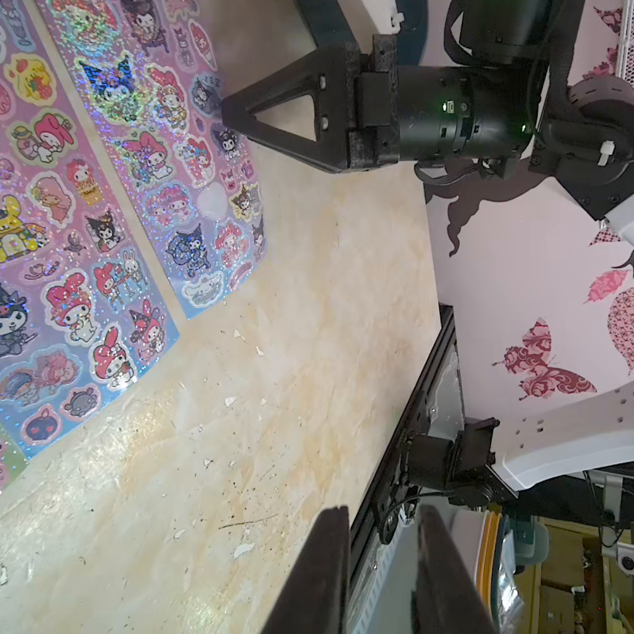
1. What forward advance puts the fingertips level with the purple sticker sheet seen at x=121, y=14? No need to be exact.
7 in
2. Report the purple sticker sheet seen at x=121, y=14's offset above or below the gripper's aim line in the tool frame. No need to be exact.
4 in up
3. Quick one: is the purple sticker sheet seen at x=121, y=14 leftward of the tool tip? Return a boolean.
true
